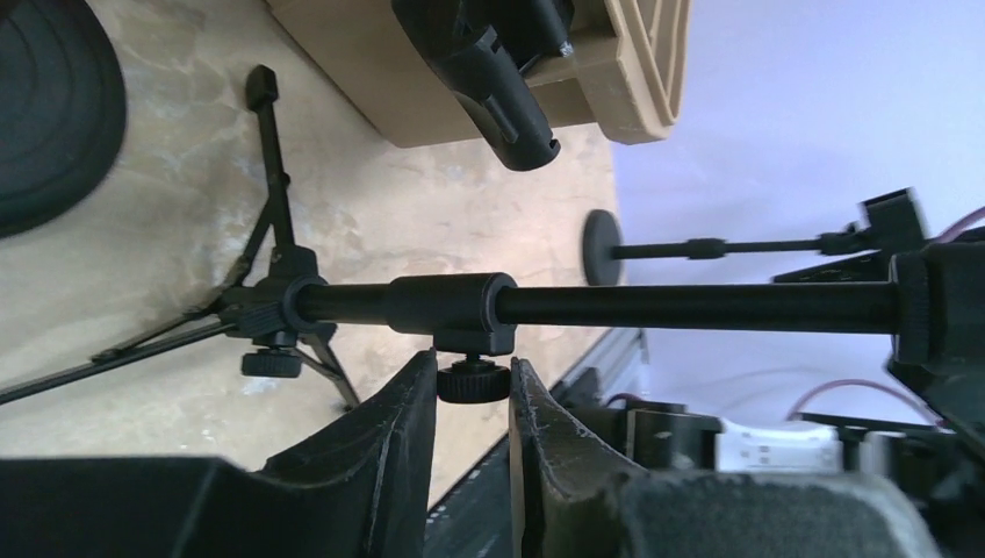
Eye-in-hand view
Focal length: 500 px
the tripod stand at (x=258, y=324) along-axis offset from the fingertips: 0.017 metres
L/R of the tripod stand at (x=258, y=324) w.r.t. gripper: left
